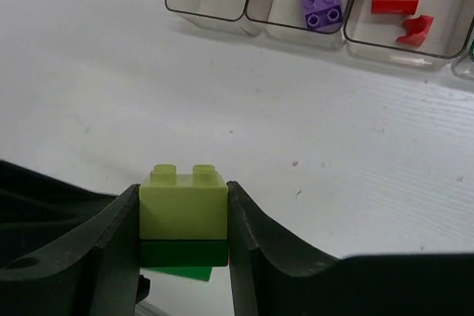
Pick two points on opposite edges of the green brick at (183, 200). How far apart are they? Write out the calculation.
Physical span ~ 2.4 cm
Endpoints: (183, 174), (183, 239)
Span in the image = 239 - 174 = 65 px
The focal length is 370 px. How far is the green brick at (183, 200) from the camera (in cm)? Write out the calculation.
Depth = focal length * physical span / span in the image = 370 * 2.4 / 65 = 13.7 cm
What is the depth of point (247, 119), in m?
0.362
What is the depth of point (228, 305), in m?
0.374
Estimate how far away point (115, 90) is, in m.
0.427
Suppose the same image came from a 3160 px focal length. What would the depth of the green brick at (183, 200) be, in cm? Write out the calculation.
Depth = focal length * physical span / span in the image = 3160 * 2.4 / 65 = 116.7 cm
